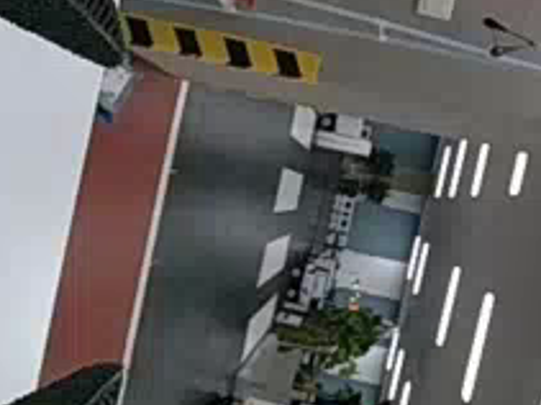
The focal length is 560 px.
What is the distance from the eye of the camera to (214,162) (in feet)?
13.133

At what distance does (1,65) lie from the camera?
17.20 inches

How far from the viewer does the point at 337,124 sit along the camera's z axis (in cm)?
909.9

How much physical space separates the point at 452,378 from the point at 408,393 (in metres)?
3.060

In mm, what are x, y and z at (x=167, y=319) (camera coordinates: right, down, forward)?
(-656, 768, 3763)

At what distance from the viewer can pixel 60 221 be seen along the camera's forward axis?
0.555 meters

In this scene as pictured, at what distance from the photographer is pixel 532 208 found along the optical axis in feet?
17.162

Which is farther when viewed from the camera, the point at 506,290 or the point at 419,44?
the point at 506,290

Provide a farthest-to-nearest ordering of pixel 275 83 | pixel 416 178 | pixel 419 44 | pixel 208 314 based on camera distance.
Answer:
pixel 416 178 → pixel 208 314 → pixel 275 83 → pixel 419 44

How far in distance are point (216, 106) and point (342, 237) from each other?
10.865 meters

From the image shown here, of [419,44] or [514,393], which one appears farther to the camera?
[514,393]

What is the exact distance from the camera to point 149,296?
11.044ft

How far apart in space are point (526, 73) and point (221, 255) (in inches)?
131.00

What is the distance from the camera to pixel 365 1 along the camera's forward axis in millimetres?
1959

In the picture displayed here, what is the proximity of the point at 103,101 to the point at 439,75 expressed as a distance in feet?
3.871

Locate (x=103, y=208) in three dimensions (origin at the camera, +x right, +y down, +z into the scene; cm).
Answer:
(-71.6, 2.9, 255.8)

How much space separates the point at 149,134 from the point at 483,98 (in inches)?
64.37

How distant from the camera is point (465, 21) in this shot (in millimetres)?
1889

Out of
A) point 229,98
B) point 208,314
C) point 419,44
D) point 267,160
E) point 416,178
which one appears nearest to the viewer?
point 419,44

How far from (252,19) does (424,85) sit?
0.652 meters

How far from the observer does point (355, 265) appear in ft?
47.915

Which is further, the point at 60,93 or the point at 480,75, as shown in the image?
the point at 480,75

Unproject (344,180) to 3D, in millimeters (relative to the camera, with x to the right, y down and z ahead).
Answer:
(1950, -562, 14219)
